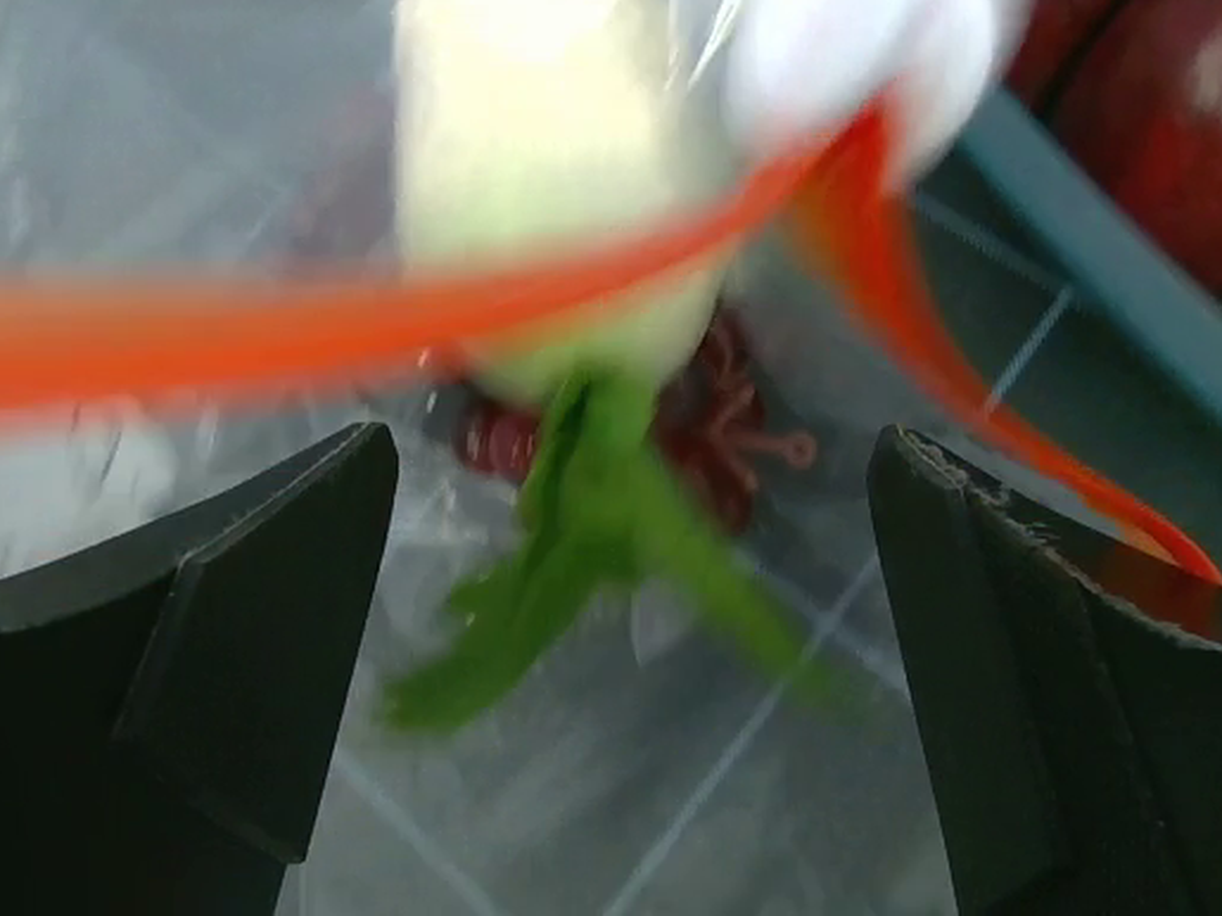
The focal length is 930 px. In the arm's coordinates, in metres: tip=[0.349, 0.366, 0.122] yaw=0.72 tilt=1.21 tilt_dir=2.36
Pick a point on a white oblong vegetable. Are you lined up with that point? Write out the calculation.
White oblong vegetable: at (549, 134)
Spot straight below the gripper: (697, 537)
Gap right in the image ~ -0.011 m
Gap up in the image ~ 0.052 m
Image right, in the arm's axes = (cos(yaw), sin(yaw)) = (cos(0.72), sin(0.72)) = (0.752, 0.659)
Image up, in the arm's axes = (-sin(yaw), cos(yaw)) = (-0.659, 0.752)
Move = gap right * image right + gap up * image up = -0.011 * (0.752, 0.659) + 0.052 * (-0.659, 0.752) = (-0.043, 0.032) m
Goal = tip + move = (0.349, 0.366) + (-0.043, 0.032) = (0.306, 0.398) m
Distance to move = sqrt((-0.043)**2 + 0.032**2) = 0.054 m
Lined up (within 0.02 m)? 0.054 >= 0.02, so no
